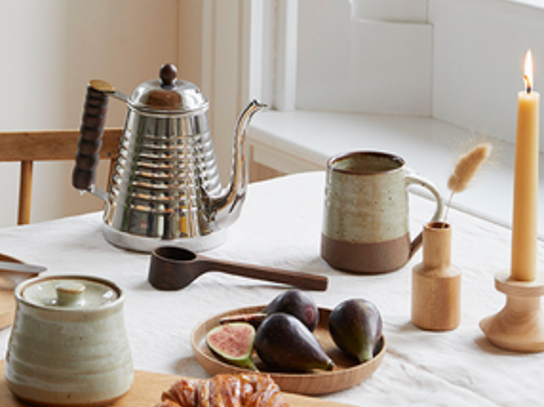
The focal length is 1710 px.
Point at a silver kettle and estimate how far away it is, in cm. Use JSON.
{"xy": [162, 166], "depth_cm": 169.1}
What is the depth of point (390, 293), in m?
1.608
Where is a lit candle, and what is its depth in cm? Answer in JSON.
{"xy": [525, 181], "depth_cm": 142.2}
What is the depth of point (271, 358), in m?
1.402
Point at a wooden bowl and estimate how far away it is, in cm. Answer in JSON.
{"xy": [293, 379], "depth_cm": 138.3}
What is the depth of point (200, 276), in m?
1.656
